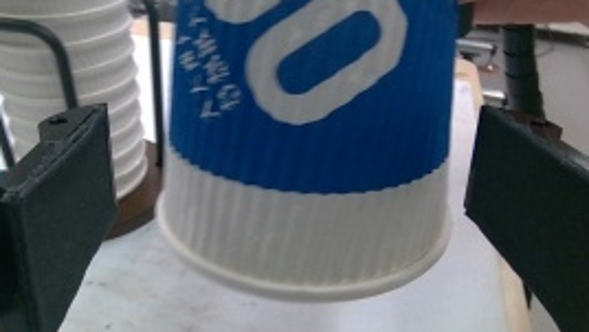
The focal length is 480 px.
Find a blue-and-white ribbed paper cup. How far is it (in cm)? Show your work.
Location: (304, 214)
Edges: (174, 75), (451, 85)
Size in pixels = sqrt((451 - 174)^2 + (85 - 75)^2) = 277 px
Real size: about 4.9 cm
Distance = focal length * real size / size in pixels = 480 * 4.9 / 277 = 8.5 cm
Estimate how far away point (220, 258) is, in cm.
8.5
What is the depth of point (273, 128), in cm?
7.7
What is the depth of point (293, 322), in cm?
23.2
